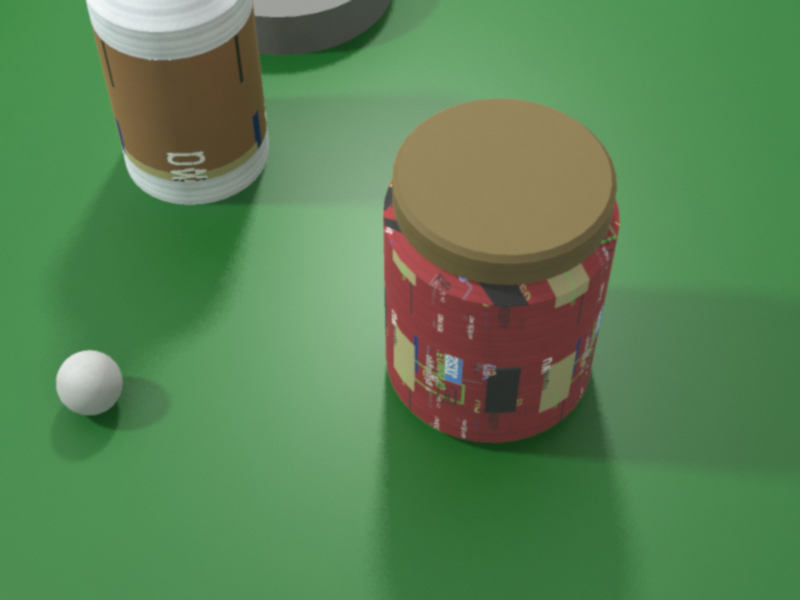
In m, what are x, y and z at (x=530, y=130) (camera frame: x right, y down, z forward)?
(0.045, -0.059, 0.451)

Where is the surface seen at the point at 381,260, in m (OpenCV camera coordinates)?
(-0.008, -0.017, 0.561)

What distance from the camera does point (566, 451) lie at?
19.79 inches

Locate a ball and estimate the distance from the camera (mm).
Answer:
(89, 382), 495 mm

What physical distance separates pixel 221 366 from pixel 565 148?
0.564 ft

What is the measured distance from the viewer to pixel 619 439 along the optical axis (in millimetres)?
506

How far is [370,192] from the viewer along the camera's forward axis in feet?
1.920

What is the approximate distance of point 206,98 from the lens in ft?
1.752

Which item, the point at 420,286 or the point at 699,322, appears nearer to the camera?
the point at 420,286

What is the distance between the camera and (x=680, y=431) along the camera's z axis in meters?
0.508

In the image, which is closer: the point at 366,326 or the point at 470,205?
the point at 470,205

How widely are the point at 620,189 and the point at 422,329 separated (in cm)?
16.8

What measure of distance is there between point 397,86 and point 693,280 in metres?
0.174

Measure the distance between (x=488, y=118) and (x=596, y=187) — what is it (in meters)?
0.048

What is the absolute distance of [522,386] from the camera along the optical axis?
1.540 ft

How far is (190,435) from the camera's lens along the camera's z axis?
1.664 ft

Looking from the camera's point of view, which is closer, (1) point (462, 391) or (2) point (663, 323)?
(1) point (462, 391)

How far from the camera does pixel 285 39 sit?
633mm
